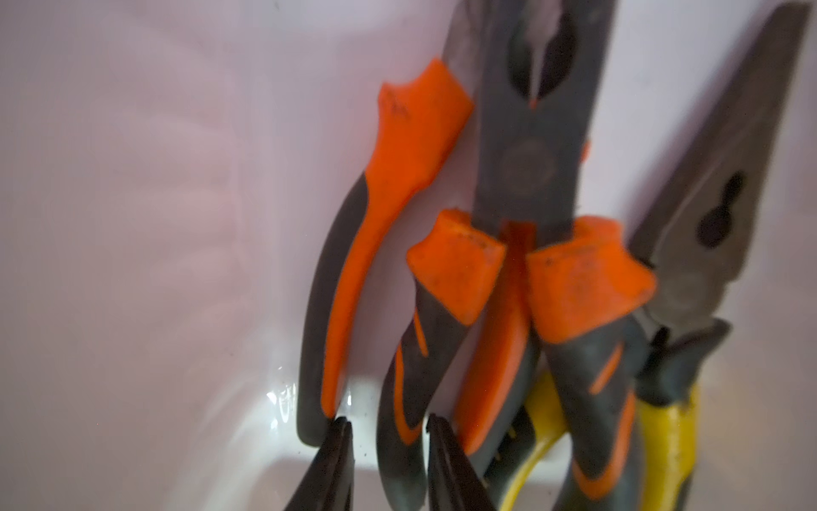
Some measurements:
To slide the orange-and-black handle at (427, 109) horizontally in the image until it touches the pliers at (690, 240), which way does the orange-and-black handle at (427, 109) move, left or right?
Right
Between saying the pliers at (690, 240) is on the photo's right and saying it is on the photo's left, which is accurate, the first or the second?
The first
